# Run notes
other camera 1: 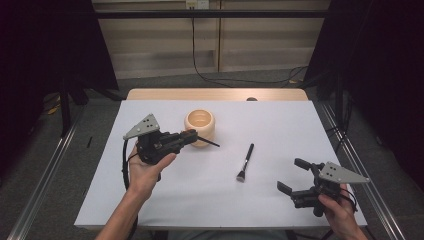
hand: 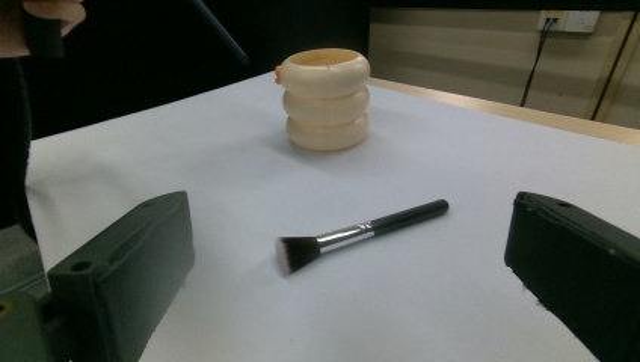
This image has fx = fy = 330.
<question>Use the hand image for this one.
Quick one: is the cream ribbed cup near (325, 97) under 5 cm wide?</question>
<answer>no</answer>
